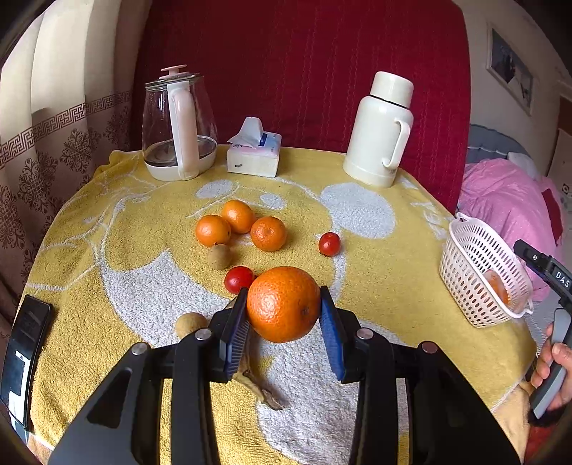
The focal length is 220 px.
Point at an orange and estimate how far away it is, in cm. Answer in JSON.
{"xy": [282, 300], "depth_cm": 9.5}
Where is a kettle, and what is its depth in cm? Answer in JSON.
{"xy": [179, 130], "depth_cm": 26.0}
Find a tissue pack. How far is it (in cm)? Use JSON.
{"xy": [253, 152], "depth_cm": 36.9}
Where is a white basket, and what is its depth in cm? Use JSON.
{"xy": [461, 257], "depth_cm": 19.3}
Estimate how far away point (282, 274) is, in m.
0.10
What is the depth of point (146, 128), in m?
0.30
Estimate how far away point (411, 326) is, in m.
0.20
